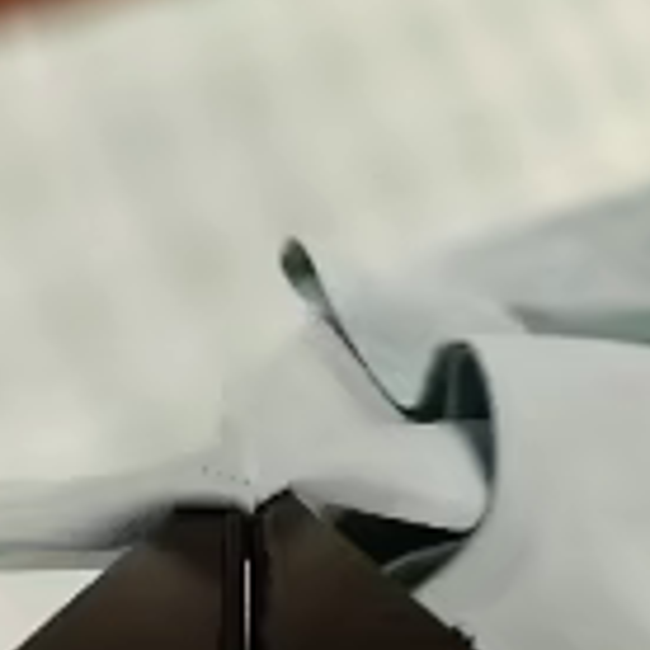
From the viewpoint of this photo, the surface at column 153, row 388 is 23.7 inches away.
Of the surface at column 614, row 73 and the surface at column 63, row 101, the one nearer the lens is the surface at column 63, row 101.
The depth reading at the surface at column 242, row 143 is 25.8 inches.
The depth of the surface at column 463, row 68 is 29.0 inches.
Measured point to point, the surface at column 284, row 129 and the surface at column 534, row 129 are 7.1 inches apart.
